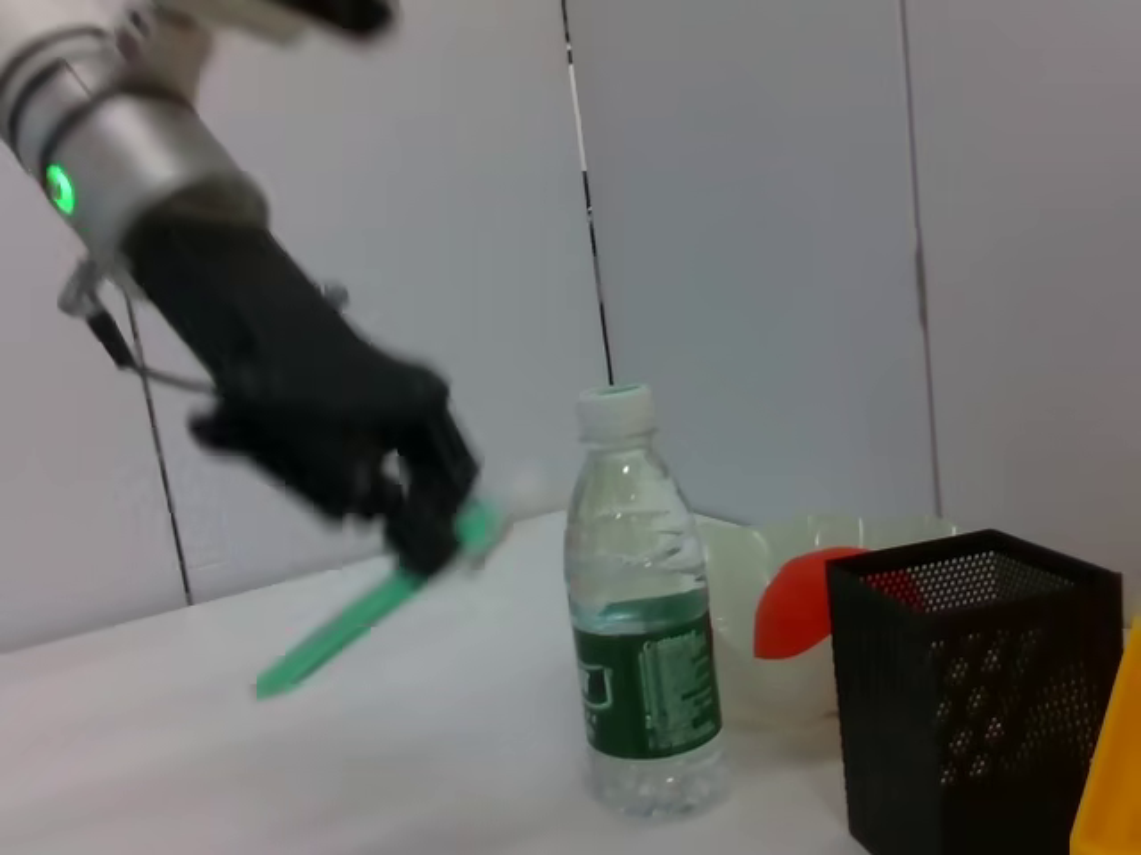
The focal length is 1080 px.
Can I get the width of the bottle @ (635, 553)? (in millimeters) 57
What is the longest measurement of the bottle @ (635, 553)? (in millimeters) 176
